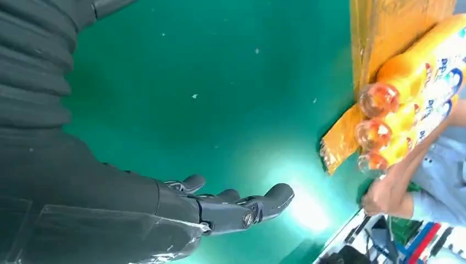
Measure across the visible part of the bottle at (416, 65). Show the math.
Physical size ≈ 6.7 cm
Edge pixels: (406, 51), (429, 84)
Size in the image = sqrt((429 - 406)^2 + (84 - 51)^2) = 40 px
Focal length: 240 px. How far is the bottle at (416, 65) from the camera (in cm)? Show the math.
Distance = focal length * physical size / size in the image = 240 * 6.7 / 40 = 40.2 cm
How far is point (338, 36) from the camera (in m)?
0.335
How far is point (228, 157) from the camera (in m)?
0.309
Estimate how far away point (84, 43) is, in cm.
17.1
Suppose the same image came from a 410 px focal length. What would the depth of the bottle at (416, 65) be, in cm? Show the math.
Distance = focal length * physical size / size in the image = 410 * 6.7 / 40 = 68.7 cm
